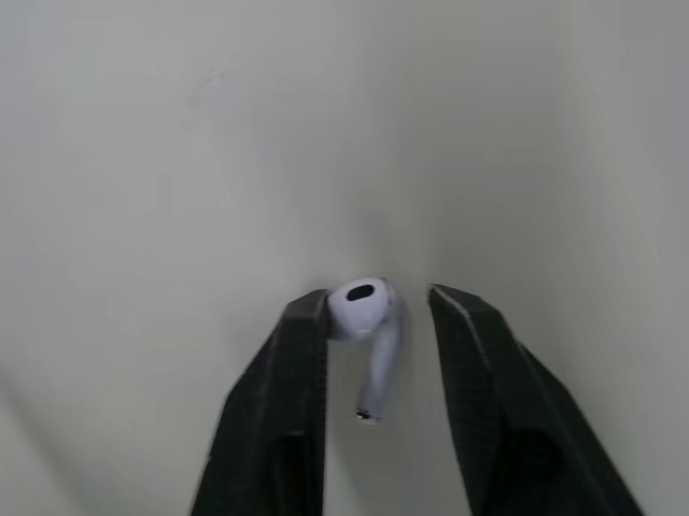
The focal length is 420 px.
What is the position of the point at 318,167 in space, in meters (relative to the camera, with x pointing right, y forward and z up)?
(-0.006, 0.094, 0.021)

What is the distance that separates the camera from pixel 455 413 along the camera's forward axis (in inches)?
3.17

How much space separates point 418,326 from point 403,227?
0.024 metres

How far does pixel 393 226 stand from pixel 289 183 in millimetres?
26

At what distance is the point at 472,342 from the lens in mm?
72

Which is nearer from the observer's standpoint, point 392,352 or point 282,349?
point 282,349

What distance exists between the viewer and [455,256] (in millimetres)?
98

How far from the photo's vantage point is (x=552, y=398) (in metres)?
0.064

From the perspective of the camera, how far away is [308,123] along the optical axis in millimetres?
91

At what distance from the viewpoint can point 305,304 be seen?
82 millimetres

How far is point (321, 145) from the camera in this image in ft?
0.303

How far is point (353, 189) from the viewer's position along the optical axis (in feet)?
0.311

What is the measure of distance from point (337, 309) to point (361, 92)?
0.047 meters

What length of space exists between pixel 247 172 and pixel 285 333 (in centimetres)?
4.0

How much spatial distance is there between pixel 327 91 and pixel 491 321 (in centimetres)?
5.8

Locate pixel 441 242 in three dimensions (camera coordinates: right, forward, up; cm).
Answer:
(2.2, 9.7, 0.4)

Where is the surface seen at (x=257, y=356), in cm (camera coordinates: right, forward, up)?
(-1.5, 7.2, -1.7)

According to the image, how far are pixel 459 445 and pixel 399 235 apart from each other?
0.046m

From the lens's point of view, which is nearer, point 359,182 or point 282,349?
point 282,349

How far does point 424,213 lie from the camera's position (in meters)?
0.096
